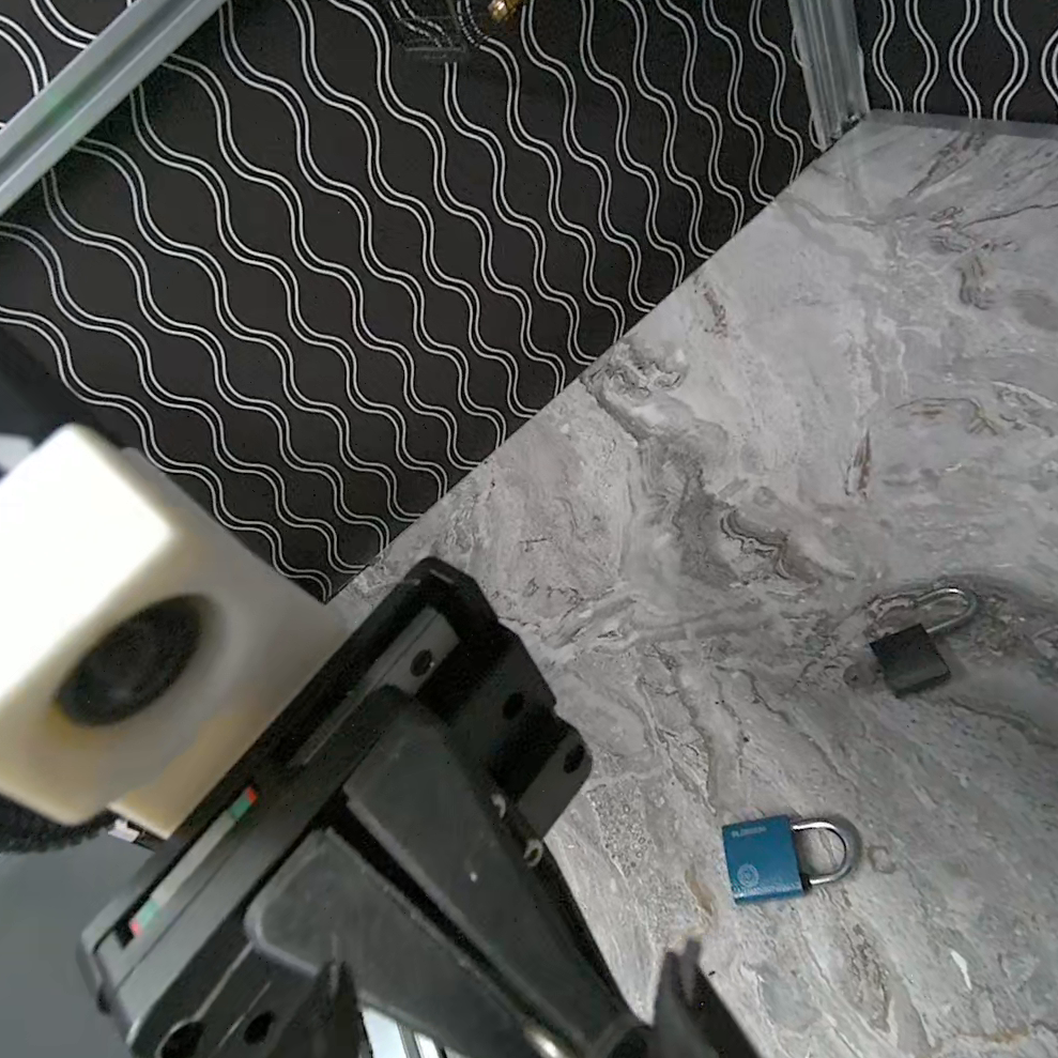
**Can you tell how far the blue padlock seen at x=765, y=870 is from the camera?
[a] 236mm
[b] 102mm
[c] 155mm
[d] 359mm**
d

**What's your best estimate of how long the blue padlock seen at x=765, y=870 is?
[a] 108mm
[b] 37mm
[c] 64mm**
c

